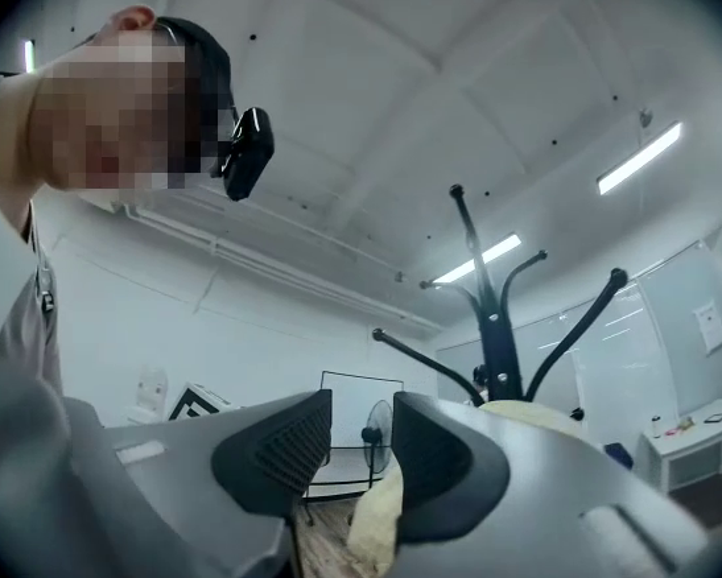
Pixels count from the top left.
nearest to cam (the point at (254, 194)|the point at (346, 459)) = the point at (346, 459)
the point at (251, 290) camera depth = 2.5 metres
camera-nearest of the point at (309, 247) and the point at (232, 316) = the point at (232, 316)
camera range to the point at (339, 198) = 2.6 metres
